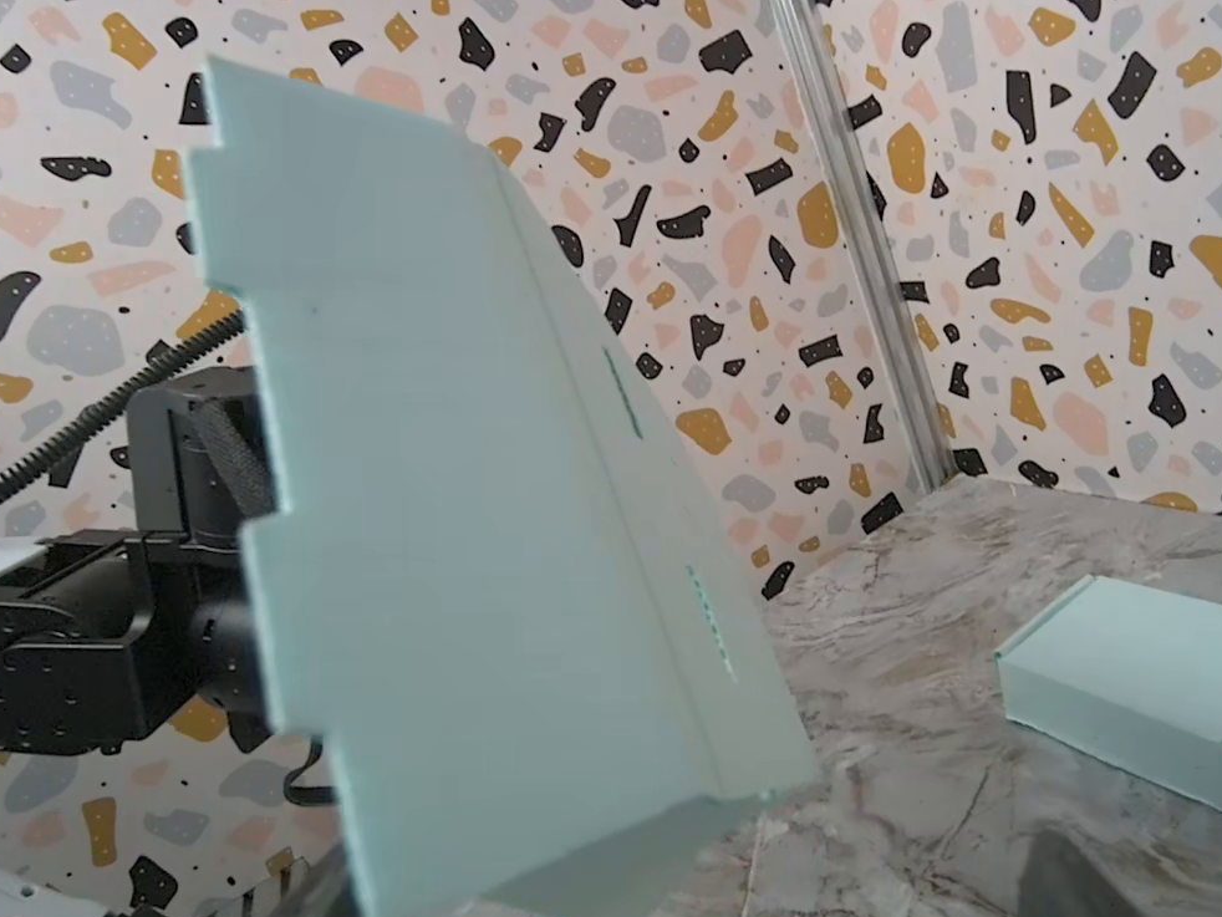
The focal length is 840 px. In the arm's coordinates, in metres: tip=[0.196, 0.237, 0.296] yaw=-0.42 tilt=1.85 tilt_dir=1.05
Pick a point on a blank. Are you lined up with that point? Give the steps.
Blank: at (480, 540)
Spot straight below the gripper: (691, 876)
Gap right in the picture ≈ -0.010 m
Gap up in the picture ≈ 0.003 m
Picture right, in the arm's axes = (cos(yaw), sin(yaw)) = (cos(-0.42), sin(-0.42)) = (0.913, -0.408)
Picture up, in the arm's axes = (-sin(yaw), cos(yaw)) = (0.408, 0.913)
Move = gap right × picture right + gap up × picture up = -0.010 × (0.913, -0.408) + 0.003 × (0.408, 0.913) = (-0.008, 0.007) m
Goal = tip + move = (0.196, 0.237) + (-0.008, 0.007) = (0.188, 0.244) m
Length of the move = √((-0.008)² + 0.007²) = 0.011 m
Lined up (within 0.02 m)? 0.011 < 0.02, so yes
